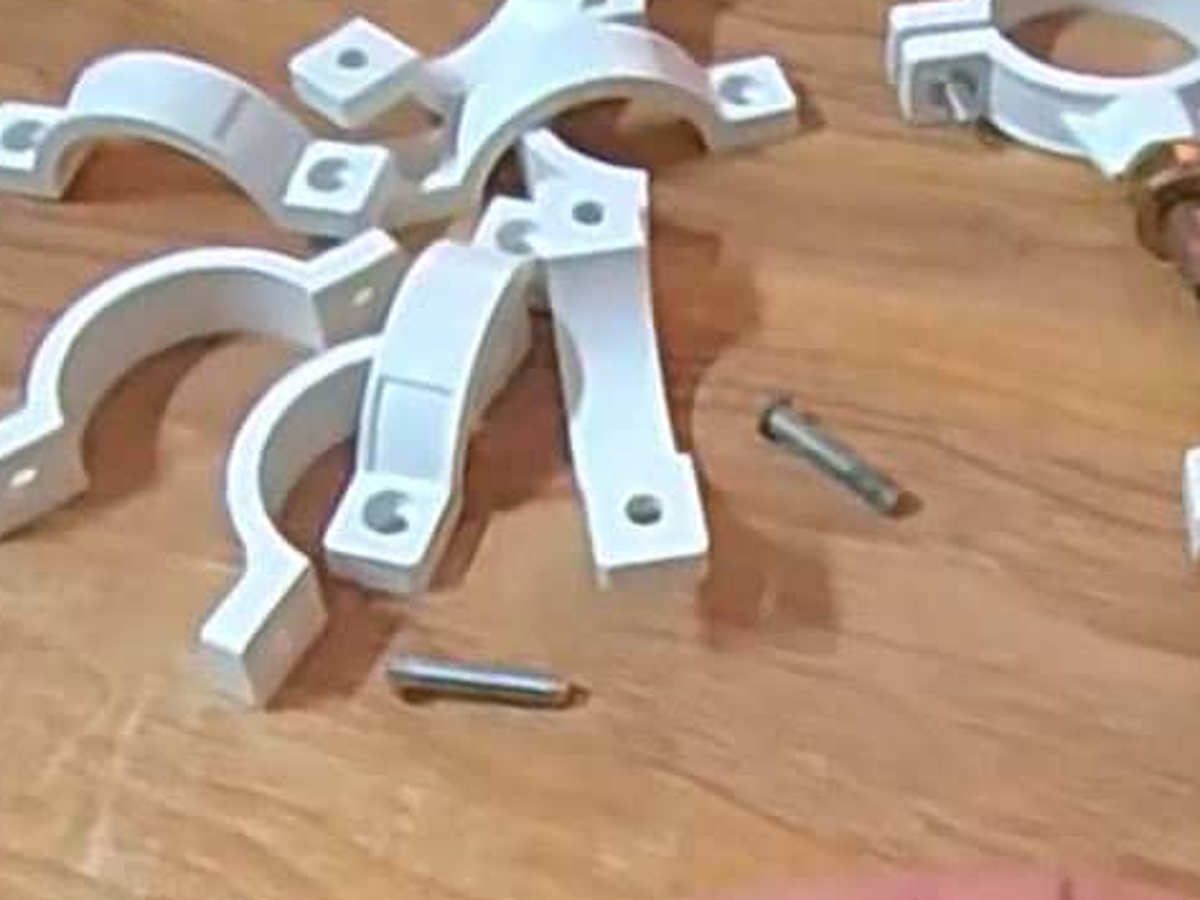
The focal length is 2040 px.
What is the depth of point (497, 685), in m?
0.335
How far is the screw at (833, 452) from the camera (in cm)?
36.9
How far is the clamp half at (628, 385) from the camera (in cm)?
36.5
